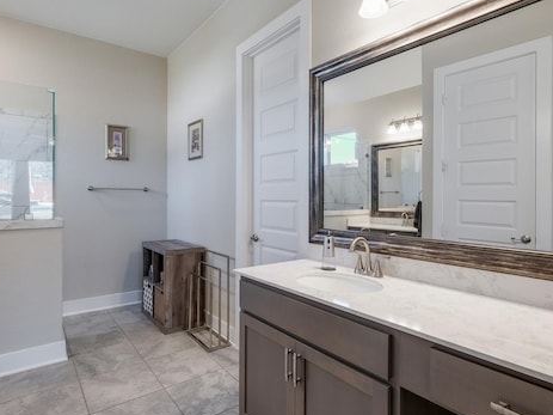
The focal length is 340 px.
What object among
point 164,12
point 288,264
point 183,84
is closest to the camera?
point 288,264

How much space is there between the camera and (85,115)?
328 centimetres

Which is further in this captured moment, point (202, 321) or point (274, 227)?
point (202, 321)

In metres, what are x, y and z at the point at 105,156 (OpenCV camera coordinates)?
(-1.77, -0.53, 3.41)

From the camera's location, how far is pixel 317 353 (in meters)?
1.21

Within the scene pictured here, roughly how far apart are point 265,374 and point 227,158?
5.59 ft

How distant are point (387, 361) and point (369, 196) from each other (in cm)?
86

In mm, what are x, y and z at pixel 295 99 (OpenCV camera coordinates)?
(119, -688, 2135)

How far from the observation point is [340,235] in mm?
1774

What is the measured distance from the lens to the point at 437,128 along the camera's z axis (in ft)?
4.50

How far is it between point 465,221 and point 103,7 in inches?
123

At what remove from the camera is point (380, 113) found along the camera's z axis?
63.5 inches

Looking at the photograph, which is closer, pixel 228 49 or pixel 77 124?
pixel 228 49

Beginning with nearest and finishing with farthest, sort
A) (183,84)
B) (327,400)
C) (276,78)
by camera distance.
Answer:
(327,400) < (276,78) < (183,84)

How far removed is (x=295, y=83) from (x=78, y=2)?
202cm

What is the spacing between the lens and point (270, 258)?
2359 millimetres

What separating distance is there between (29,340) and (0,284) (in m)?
0.44

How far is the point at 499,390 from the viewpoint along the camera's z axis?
78 cm

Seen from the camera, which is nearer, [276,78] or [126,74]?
[276,78]

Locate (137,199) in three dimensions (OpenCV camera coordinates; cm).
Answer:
(-152, -9, 363)

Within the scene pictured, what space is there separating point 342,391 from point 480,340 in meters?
0.49

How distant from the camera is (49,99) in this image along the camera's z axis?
9.23 ft

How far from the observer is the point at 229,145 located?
2676 mm
